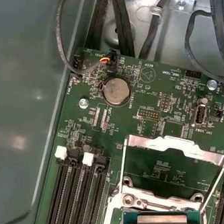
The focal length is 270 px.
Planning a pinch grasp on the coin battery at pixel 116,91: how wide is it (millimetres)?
22 millimetres
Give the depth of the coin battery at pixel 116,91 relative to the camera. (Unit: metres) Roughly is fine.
0.20 metres
